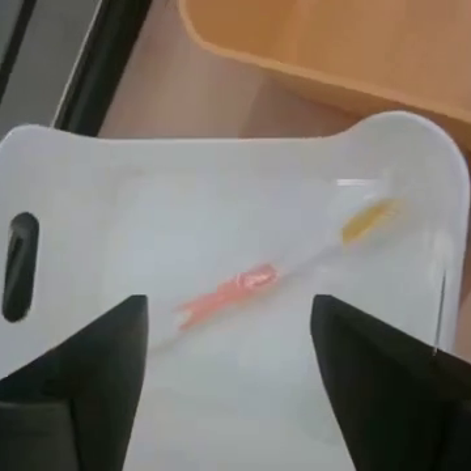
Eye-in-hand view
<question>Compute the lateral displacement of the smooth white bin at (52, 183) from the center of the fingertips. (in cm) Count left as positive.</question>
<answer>+8.4</answer>
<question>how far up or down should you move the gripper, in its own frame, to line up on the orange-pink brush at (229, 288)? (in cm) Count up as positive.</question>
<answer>-4.5</answer>
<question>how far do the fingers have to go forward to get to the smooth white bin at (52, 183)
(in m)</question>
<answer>0.112</answer>
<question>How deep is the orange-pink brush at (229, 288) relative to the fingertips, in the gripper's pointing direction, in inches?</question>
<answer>4.1</answer>
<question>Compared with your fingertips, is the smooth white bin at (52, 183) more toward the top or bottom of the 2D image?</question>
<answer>Top</answer>
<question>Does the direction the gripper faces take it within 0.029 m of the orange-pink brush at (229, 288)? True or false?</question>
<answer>False</answer>
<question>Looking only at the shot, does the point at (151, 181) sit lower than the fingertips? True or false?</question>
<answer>False</answer>
